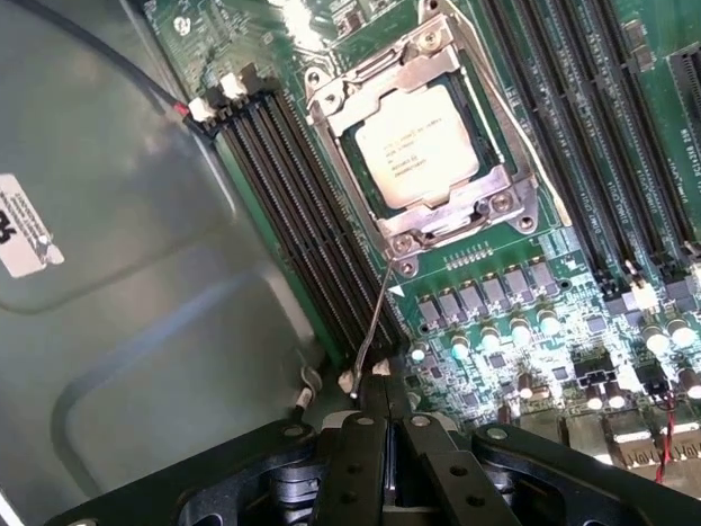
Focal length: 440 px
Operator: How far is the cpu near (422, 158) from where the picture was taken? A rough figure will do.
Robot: 0.18 m
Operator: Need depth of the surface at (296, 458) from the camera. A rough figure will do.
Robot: 0.10 m
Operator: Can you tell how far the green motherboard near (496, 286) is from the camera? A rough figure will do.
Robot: 0.19 m
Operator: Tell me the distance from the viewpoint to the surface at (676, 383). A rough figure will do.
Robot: 0.19 m
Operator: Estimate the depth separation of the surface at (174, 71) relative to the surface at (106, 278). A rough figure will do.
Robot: 0.07 m
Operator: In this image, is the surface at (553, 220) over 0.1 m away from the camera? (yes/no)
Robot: yes
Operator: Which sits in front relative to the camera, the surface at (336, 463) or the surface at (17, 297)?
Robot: the surface at (336, 463)
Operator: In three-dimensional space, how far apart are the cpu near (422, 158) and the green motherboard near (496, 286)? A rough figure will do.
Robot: 0.06 m
